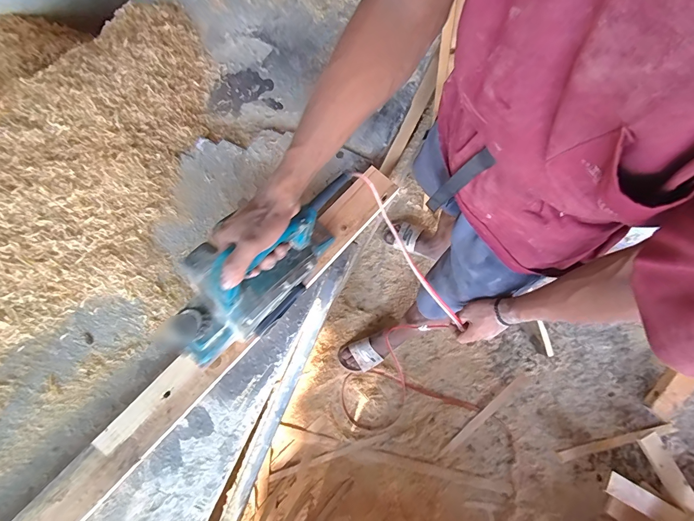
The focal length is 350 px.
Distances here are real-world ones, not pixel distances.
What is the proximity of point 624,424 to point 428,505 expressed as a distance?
740 millimetres

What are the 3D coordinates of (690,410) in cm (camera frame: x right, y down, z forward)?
(122.6, 53.4, 124.9)

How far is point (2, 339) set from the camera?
51.2cm

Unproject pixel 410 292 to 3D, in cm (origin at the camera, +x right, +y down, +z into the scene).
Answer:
(23.7, 11.9, 129.8)

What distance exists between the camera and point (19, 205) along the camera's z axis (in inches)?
21.41

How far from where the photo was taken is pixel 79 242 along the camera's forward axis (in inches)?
21.63

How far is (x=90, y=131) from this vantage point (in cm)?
58.2

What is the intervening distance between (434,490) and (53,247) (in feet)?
3.98

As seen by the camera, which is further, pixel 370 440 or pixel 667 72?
pixel 370 440

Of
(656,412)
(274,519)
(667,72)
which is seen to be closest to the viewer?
(667,72)

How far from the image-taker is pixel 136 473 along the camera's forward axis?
483 mm

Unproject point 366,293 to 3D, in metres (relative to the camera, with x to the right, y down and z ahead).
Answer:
(0.070, 0.120, 1.294)

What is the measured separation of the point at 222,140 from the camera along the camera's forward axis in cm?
61.4

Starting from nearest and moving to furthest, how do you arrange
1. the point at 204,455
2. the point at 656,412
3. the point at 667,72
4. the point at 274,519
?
the point at 667,72 < the point at 204,455 < the point at 274,519 < the point at 656,412

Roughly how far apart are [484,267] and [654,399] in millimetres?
1142

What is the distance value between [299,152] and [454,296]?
407 millimetres

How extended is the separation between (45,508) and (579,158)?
0.73 metres

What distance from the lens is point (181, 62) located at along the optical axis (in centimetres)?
65.0

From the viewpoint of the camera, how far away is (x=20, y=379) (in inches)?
19.70

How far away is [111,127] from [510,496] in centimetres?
145.2

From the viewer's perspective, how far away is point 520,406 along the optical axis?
1221 mm

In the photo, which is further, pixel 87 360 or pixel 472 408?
pixel 472 408
